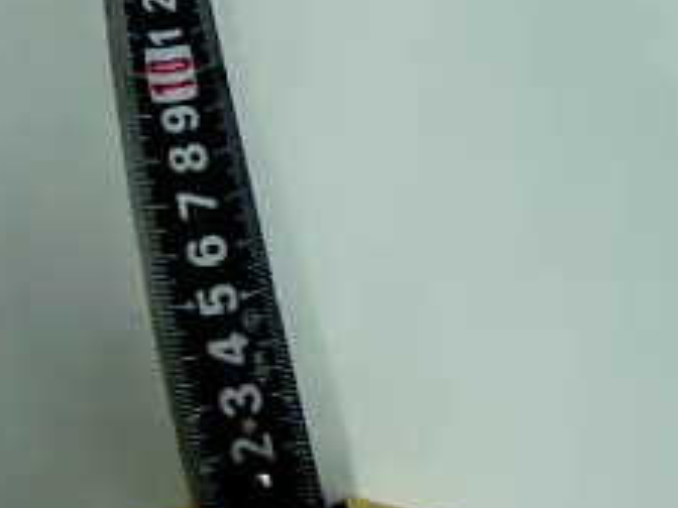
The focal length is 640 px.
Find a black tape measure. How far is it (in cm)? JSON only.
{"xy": [207, 273], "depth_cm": 11.6}
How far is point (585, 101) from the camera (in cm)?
14.5
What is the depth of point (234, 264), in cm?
11.7
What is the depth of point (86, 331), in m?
0.13
